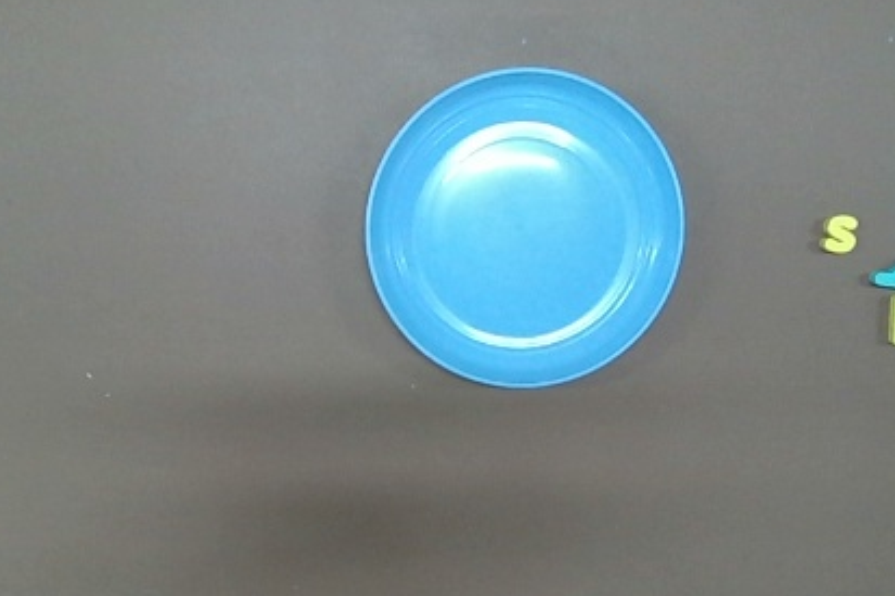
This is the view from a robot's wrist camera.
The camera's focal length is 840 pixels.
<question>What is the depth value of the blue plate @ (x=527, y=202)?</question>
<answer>Close to 53.3cm.</answer>
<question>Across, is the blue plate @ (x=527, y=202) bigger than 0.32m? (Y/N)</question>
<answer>N</answer>
